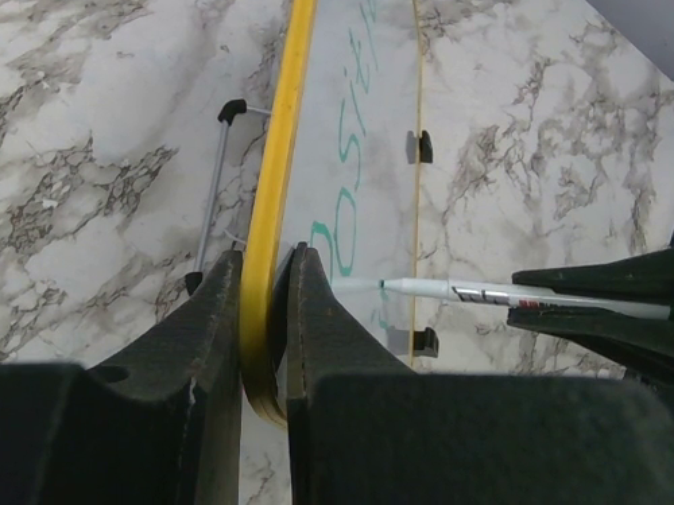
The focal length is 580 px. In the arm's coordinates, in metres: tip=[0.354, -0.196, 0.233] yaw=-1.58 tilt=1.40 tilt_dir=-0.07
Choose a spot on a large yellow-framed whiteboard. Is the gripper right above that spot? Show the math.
Large yellow-framed whiteboard: at (336, 191)
Where the gripper would land: (268, 262)
Offset right in the image ~ 0.028 m
Offset up in the image ~ 0.035 m
Image right, in the arm's axes = (cos(yaw), sin(yaw)) = (cos(-1.58), sin(-1.58)) = (-0.009, -1.000)
Image up, in the arm's axes = (-sin(yaw), cos(yaw)) = (1.000, -0.009)
Move = offset right * image right + offset up * image up = 0.028 * (-0.009, -1.000) + 0.035 * (1.000, -0.009) = (0.035, -0.028) m
New position = tip + move = (0.354, -0.196) + (0.035, -0.028) = (0.389, -0.224) m
Distance to move = sqrt(0.035**2 + (-0.028)**2) = 0.045 m
Lined up (within 0.02 m)? 0.045 >= 0.02, so no
